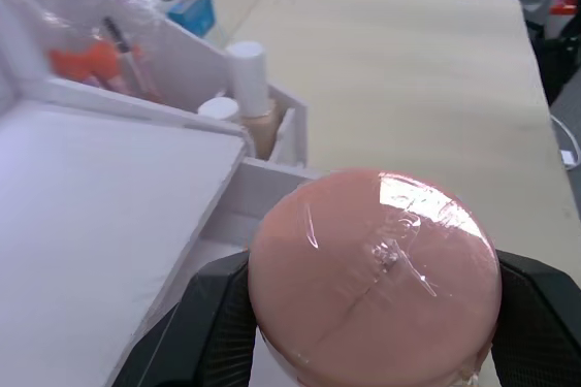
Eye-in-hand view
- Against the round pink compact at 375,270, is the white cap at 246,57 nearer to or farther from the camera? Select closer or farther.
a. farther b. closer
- a
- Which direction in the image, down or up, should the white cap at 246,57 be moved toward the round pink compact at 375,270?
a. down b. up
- a
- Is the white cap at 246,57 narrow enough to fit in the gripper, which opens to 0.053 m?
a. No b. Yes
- b
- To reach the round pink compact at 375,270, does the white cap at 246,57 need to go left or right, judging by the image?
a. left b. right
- b
